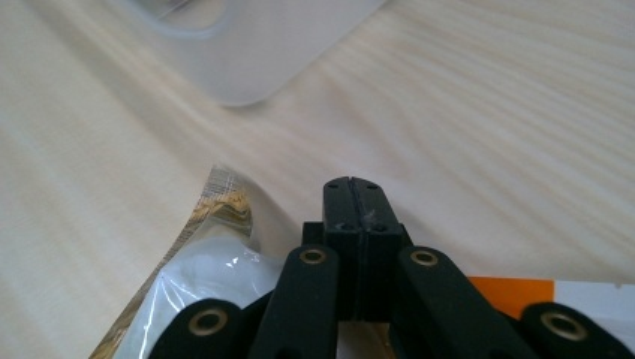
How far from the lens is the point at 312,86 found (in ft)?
0.51

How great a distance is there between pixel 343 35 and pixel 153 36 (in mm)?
100

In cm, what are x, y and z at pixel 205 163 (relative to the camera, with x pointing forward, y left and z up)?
(14.0, 4.8, 0.7)

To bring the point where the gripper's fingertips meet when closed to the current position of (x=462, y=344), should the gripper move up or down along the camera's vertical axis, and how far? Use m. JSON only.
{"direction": "down", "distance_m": 0.018}

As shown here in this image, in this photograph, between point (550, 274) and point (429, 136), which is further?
point (429, 136)

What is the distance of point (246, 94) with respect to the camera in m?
0.15

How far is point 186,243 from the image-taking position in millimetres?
106

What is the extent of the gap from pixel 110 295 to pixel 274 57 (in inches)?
4.92

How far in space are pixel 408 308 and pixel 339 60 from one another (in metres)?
0.13

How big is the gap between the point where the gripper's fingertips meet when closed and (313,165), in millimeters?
31

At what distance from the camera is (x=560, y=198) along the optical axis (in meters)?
0.13

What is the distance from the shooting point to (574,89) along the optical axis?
5.99 inches

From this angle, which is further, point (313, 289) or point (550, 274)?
point (550, 274)

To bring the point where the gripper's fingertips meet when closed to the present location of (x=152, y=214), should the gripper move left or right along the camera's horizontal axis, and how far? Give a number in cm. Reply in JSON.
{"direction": "left", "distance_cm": 7.6}

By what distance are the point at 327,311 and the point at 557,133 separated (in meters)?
0.14

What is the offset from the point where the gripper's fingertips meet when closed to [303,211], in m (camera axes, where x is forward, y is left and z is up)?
(0.019, 0.014, -0.006)

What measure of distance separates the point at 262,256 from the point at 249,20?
0.13 meters

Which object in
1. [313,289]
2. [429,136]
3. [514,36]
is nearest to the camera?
[313,289]

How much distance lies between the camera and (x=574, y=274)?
0.12 meters

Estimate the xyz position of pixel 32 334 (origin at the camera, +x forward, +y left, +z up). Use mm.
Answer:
(114, 100, -55)

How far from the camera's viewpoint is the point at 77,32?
174mm

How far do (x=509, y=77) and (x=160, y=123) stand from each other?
0.17 metres

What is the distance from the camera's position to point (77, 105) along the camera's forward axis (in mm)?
154

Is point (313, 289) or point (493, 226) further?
point (493, 226)

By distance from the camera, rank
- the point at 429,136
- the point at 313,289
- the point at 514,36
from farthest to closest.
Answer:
the point at 514,36
the point at 429,136
the point at 313,289

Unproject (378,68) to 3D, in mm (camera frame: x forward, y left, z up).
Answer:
(160, -30, 55)

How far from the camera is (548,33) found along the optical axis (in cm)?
16.6
